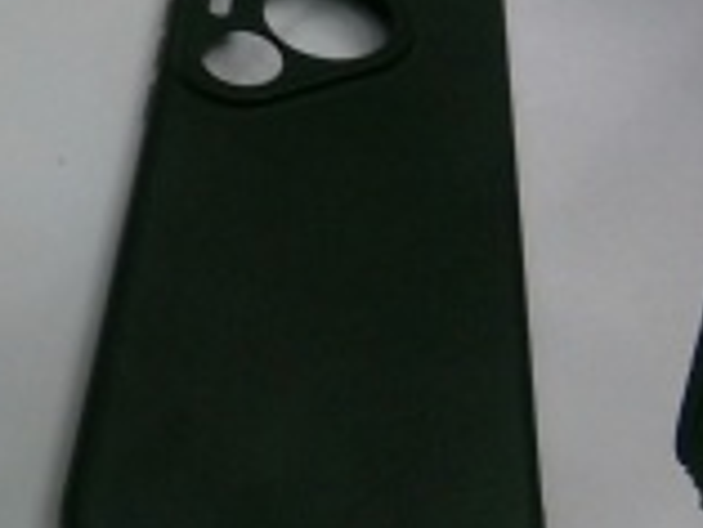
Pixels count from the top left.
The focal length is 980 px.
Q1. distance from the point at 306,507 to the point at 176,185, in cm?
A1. 6.7 cm

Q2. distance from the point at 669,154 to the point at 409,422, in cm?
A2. 10.1 cm

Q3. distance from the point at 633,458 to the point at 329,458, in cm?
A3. 5.9 cm

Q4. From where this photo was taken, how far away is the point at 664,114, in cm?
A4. 24.4 cm

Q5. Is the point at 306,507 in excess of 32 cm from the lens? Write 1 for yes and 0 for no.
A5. 0

